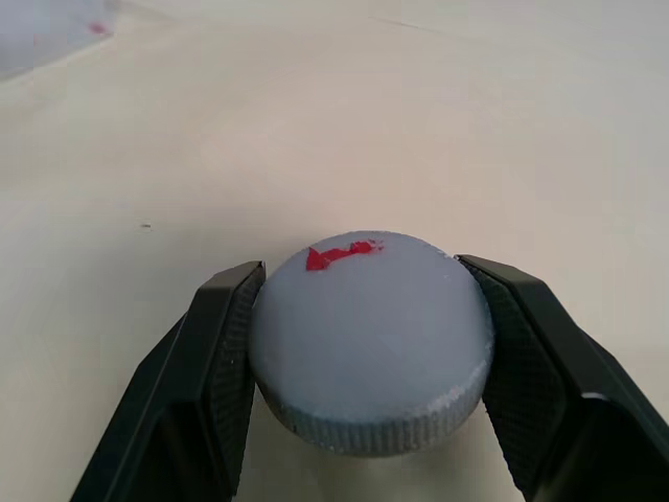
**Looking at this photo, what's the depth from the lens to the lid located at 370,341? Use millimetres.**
Its depth is about 70 mm.

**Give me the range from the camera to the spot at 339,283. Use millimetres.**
I'd estimate 80 mm.

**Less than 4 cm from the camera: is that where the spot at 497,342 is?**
nope

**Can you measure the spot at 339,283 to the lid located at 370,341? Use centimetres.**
Just about 1.4 cm.

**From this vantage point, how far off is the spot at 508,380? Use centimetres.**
Somewhere near 7.0 cm.

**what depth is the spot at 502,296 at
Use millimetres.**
Roughly 74 mm.

